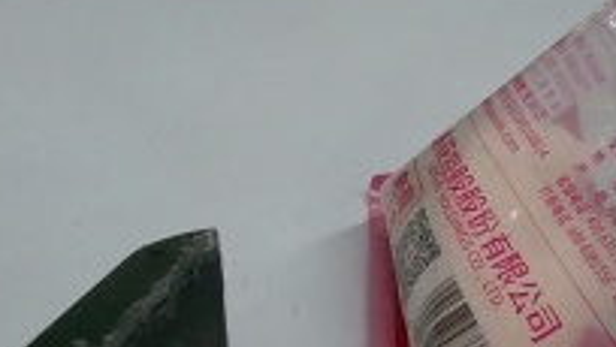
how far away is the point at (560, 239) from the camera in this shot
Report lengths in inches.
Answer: roughly 5.8 in
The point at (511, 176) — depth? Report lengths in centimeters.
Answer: roughly 16.6 cm
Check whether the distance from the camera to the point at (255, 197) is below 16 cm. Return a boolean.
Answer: false
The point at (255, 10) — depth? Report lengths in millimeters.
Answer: roughly 411 mm
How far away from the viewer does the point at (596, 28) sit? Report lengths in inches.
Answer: roughly 6.7 in
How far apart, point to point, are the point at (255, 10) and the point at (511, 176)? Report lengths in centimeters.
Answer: roughly 27.7 cm
